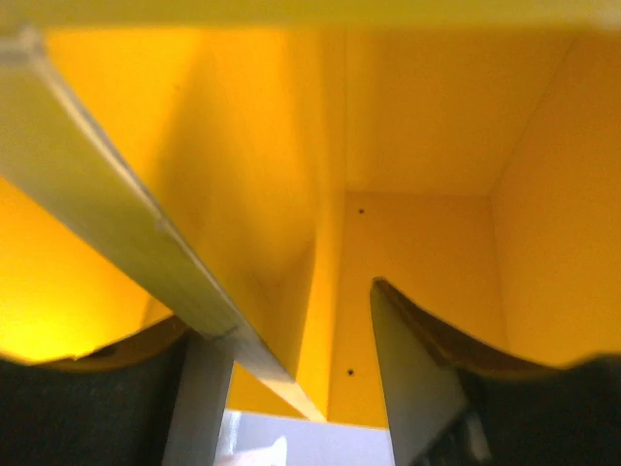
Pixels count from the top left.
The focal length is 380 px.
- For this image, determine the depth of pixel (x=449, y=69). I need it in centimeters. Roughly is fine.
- Estimated at 28 centimeters.
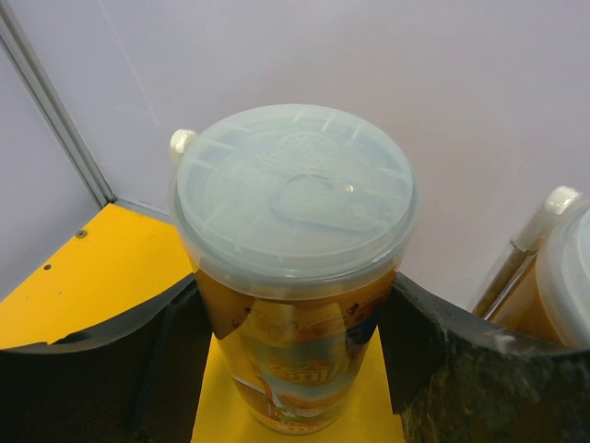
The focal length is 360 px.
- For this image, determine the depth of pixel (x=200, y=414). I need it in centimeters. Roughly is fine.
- Estimated at 18 centimeters.
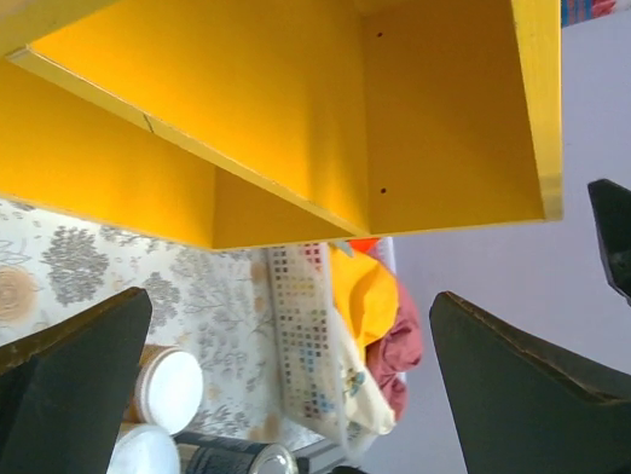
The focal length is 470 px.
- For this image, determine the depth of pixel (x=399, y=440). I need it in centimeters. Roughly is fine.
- Estimated at 83 centimeters.
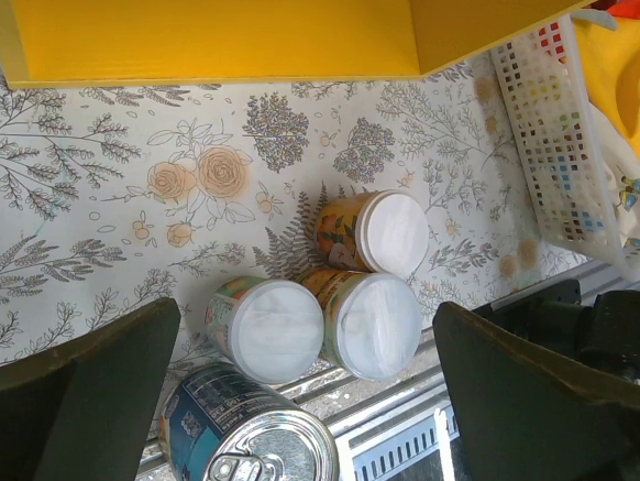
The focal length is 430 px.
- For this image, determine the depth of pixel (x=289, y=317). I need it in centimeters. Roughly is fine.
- Estimated at 28 centimeters.
